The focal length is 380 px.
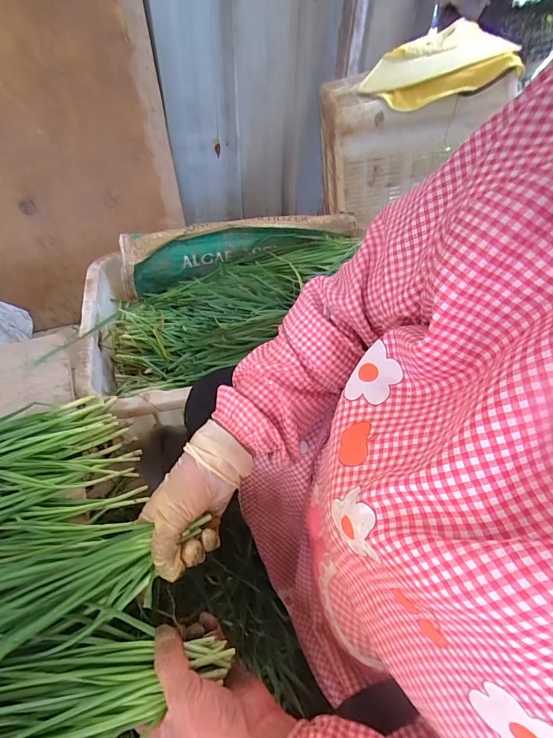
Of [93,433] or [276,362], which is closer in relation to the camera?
[276,362]

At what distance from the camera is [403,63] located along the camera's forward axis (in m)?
0.782

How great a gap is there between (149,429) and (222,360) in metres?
0.175

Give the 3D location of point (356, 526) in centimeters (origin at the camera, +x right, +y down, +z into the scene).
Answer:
(4.5, 8.9, 21.4)

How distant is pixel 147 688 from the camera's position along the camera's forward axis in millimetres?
273

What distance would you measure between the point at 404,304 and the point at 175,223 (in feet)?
3.520

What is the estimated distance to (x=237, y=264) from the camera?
883 mm

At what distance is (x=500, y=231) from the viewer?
0.177 m

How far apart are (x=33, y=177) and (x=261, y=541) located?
41.41 inches

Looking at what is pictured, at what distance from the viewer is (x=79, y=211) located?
3.427ft

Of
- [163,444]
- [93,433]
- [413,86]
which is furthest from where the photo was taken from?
[413,86]

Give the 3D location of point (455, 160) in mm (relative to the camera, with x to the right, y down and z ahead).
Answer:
(118, -137, 248)

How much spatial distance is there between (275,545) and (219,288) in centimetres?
52.3

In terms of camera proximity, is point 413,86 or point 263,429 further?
point 413,86

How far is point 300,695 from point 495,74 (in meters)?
1.088

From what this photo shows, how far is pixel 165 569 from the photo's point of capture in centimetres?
31.1

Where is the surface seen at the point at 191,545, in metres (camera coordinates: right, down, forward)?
(-0.073, 0.152, 0.326)

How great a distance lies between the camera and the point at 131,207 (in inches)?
43.37

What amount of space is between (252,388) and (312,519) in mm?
144

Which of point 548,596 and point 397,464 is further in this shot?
point 397,464

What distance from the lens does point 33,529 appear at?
0.371m

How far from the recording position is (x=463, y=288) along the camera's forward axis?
192mm

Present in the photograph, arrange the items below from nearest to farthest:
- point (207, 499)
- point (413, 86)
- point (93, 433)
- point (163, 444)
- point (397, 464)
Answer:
point (397, 464) < point (207, 499) < point (93, 433) < point (163, 444) < point (413, 86)
